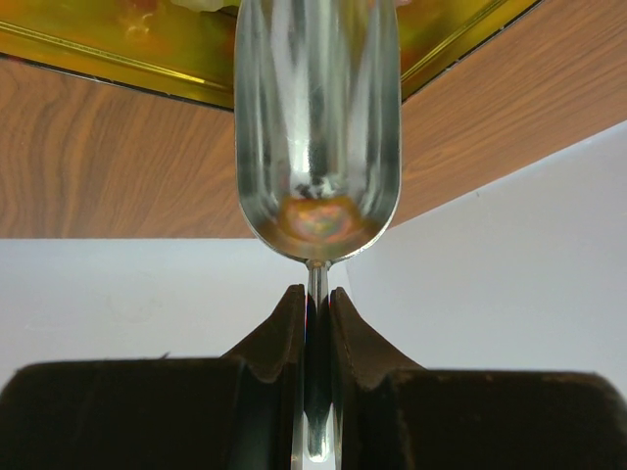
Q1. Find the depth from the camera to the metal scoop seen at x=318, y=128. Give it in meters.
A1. Approximately 0.105 meters

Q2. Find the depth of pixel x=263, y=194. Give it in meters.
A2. Approximately 0.109 meters

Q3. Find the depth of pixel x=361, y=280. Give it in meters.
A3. Approximately 0.682 meters

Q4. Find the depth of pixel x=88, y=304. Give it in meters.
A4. Approximately 0.437 meters

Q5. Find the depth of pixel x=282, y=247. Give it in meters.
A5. Approximately 0.115 meters

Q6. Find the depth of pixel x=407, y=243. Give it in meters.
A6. Approximately 0.603 meters

